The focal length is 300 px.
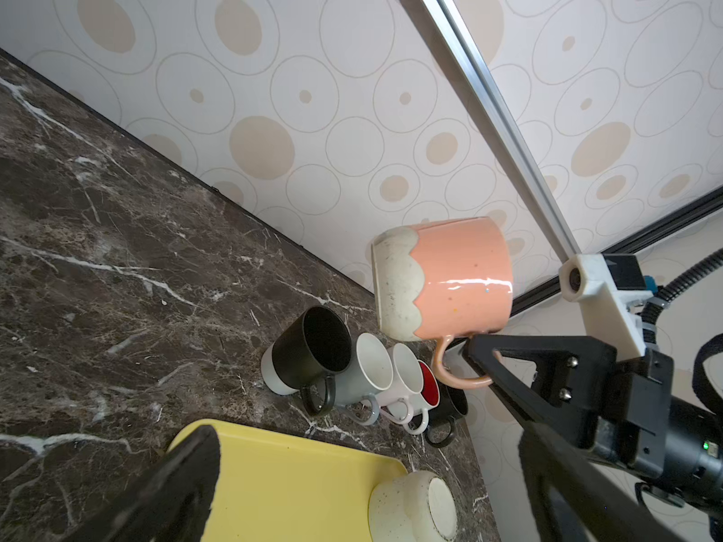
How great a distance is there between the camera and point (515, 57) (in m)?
0.457

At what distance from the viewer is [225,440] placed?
0.334 meters

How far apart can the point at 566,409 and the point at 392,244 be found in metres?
0.149

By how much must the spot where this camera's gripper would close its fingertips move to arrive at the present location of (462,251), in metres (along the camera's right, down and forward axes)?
(0.067, -0.064, 0.112)

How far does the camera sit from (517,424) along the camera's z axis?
773 millimetres

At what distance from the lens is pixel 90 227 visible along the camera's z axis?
0.349m

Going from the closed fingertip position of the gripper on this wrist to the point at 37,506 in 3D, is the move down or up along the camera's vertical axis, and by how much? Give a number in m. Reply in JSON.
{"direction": "down", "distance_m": 0.107}

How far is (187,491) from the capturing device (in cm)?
8.0

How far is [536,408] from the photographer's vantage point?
0.190 m

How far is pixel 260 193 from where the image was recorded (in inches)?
22.82

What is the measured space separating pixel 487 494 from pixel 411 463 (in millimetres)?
285

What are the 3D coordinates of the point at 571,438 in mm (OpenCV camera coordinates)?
(129, 96, 181)

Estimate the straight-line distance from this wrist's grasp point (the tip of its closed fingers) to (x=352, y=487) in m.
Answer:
0.405

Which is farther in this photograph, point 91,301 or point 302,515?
point 302,515

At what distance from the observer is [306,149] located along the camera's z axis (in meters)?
0.536

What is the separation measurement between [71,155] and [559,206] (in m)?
0.839

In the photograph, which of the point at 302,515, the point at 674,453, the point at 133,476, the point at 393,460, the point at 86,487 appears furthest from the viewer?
the point at 393,460

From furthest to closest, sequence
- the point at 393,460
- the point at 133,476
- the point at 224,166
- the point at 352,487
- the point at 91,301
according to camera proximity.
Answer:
the point at 224,166, the point at 393,460, the point at 352,487, the point at 91,301, the point at 133,476

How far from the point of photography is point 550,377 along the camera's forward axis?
21.3cm

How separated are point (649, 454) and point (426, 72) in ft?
1.613

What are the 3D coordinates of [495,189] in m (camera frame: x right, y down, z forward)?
(0.281, -0.160, 0.625)

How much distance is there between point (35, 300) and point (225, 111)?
33.5 centimetres

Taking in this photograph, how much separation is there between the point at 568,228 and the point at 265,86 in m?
0.669

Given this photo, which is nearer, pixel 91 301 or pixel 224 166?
pixel 91 301

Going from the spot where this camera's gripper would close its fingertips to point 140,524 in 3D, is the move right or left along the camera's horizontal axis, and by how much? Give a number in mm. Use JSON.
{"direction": "left", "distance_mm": 48}

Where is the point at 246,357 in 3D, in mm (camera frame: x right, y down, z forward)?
(-153, 109, 412)
